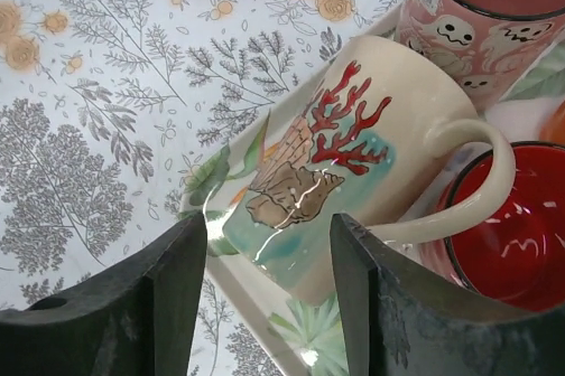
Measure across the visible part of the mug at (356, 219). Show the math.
Physical span: about 13.8 cm
Edge pixels: (300, 299), (453, 81)
Apparent span = sqrt((453 - 300)^2 + (299 - 81)^2) = 266 px
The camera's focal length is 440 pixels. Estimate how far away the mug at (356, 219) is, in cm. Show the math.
Distance from the camera = focal length * physical span / apparent span = 440 * 13.8 / 266 = 22.8 cm
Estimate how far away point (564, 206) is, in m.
0.242
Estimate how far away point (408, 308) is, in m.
0.071
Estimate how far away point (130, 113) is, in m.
0.344
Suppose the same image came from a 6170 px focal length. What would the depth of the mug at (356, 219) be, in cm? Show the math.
Distance from the camera = focal length * physical span / apparent span = 6170 * 13.8 / 266 = 320.1 cm
